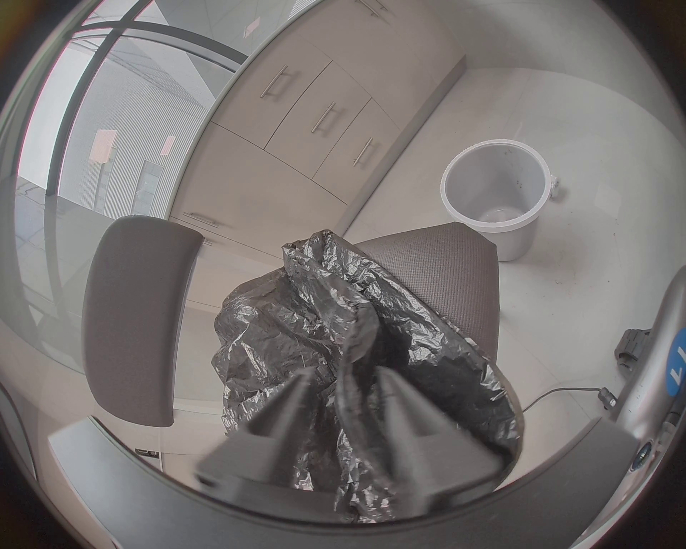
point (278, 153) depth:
59.3 cm
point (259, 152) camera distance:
56.2 cm
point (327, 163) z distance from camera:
69.1 cm
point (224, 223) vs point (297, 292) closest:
point (297, 292)
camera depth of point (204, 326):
73.2 cm
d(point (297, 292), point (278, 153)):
65.0 cm
